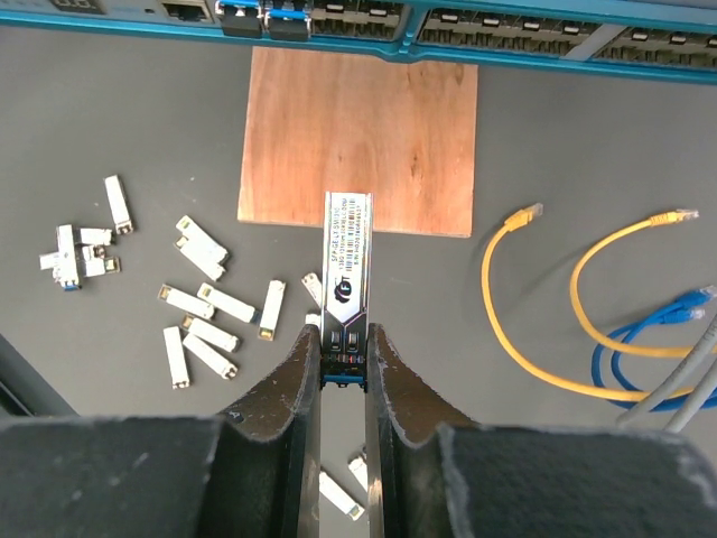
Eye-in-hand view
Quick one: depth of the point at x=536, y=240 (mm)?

433 mm

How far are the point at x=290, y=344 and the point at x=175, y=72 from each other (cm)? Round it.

29 cm

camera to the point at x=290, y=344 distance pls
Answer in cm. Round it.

41 cm

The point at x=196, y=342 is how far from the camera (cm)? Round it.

40 cm

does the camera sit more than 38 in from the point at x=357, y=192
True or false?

False

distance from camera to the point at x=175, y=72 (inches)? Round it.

17 in

